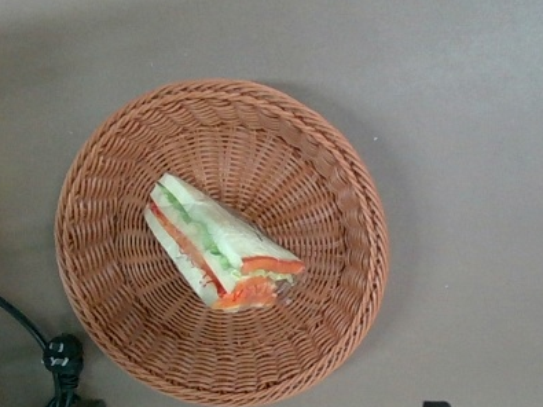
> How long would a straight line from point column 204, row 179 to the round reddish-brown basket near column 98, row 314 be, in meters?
Close to 0.160 meters.
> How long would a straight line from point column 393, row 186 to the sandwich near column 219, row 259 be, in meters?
Close to 0.184 meters.
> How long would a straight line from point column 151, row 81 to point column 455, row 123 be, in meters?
Close to 0.278 meters.
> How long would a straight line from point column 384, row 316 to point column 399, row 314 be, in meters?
Close to 0.015 meters.
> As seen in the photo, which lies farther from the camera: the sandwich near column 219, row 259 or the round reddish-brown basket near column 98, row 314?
Probably the round reddish-brown basket.
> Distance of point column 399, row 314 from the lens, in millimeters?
It's roughly 508 millimeters from the lens.
